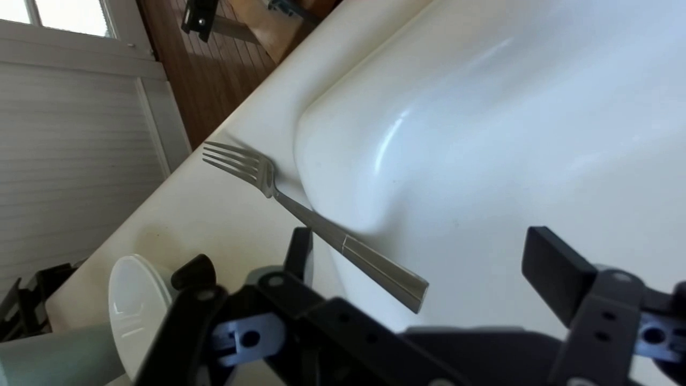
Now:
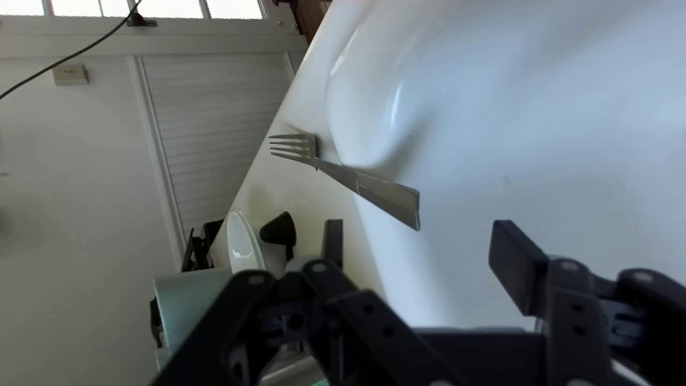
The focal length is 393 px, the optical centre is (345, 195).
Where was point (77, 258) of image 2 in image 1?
out of view
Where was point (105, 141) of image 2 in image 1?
out of view
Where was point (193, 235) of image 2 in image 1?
[19, 286]
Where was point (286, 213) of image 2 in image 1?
[203, 256]
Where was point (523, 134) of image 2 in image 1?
[474, 184]
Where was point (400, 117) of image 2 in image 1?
[387, 162]
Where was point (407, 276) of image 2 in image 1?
[390, 317]
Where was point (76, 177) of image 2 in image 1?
out of view
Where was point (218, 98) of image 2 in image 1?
[48, 119]
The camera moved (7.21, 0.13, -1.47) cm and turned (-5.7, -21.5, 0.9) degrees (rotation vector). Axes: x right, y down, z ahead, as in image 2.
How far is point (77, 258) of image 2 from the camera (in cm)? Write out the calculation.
In image 1: out of view, so can't triangulate
Depth by eye ≈ 155.6 cm
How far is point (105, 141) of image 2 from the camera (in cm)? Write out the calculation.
In image 1: out of view, so can't triangulate
Depth by eye ≈ 174.6 cm
